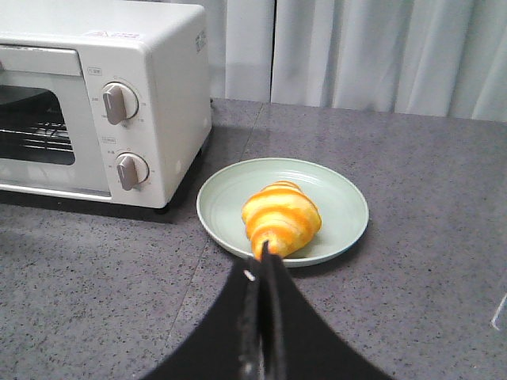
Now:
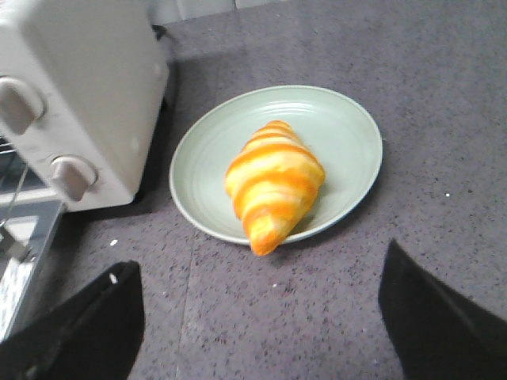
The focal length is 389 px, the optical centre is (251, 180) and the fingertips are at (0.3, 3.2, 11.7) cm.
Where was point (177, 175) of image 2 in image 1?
[202, 198]
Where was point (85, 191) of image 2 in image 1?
[133, 186]
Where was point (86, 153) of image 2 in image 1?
[149, 154]
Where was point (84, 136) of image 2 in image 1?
[153, 141]
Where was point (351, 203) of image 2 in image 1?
[336, 250]
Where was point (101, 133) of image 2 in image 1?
[163, 144]
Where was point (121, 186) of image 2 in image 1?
[161, 190]
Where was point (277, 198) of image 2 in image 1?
[283, 225]
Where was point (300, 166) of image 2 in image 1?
[305, 209]
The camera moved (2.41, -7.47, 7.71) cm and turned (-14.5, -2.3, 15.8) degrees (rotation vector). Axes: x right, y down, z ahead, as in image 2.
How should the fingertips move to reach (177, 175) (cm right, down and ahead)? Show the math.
Match in image 1: (202, 198)
Lens distortion: small
With the camera's turn undone = (202, 198) rotated by (14.5, 2.3, -15.8) degrees = (210, 111)
Disparity in y = 111 - 175 = -64 px
Pixels from centre = 111 - 180 = -69 px
Depth = (focal length * move down - pixels from centre * move ahead) / disparity = (389 * (-7.47) - (-69) * 7.71) / (-64) = (-2905.83 - (-531.99)) / (-64) = -2373.84 / (-64) = 37.1 cm
Right of the camera = (x - centre x) * depth / focal length = (177 - 251) * 37.1 / 389 = -7.1 cm
Down from the camera = (y - centre y) * depth / focal length = (175 - 180) * 37.1 / 389 = -0.5 cm
Offset = (right, down, depth) - fingertips = (-7.1, -0.5, 37.1) - (0.3, 3.2, 11.7) = (-7.4, -3.7, 25.4) cm
Between the fingers? no
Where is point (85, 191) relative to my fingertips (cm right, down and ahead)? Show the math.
Match in image 1: (133, 186)
Lens distortion: small
With the camera's turn undone = (133, 186) rotated by (14.5, 2.3, -15.8) degrees = (140, 118)
Disparity in y = 118 - 191 = -73 px
Pixels from centre = 118 - 180 = -62 px
Depth = (focal length * move down - pixels from centre * move ahead) / disparity = (389 * (-7.47) - (-62) * 7.71) / (-73) = (-2905.83 - (-478.02)) / (-73) = -2427.81 / (-73) = 33.3 cm
Right of the camera = (x - centre x) * depth / focal length = (85 - 251) * 33.3 / 389 = -14.2 cm
Down from the camera = (y - centre y) * depth / focal length = (191 - 180) * 33.3 / 389 = 0.9 cm
Offset = (right, down, depth) - fingertips = (-14.2, 0.9, 33.3) - (0.3, 3.2, 11.7) = (-14.5, -2.3, 21.6) cm
Between the fingers? no
